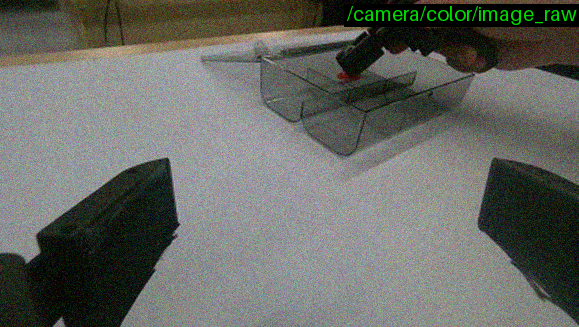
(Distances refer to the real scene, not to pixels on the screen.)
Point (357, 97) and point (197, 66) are 0.193 m apart.
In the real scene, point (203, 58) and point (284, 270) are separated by 0.305 m, point to point.
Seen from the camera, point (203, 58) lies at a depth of 0.379 m.
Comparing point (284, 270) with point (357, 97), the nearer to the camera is point (284, 270).
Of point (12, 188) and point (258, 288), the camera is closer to point (258, 288).
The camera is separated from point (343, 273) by 0.159 m.
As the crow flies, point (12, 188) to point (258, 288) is 0.158 m.
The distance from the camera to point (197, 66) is 0.364 m.
